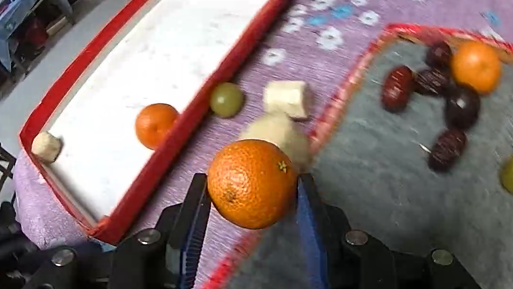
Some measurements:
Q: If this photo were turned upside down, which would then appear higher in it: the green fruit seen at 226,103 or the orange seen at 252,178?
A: the orange
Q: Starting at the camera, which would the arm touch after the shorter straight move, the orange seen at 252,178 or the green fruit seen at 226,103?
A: the orange
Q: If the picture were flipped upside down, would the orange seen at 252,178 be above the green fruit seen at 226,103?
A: yes
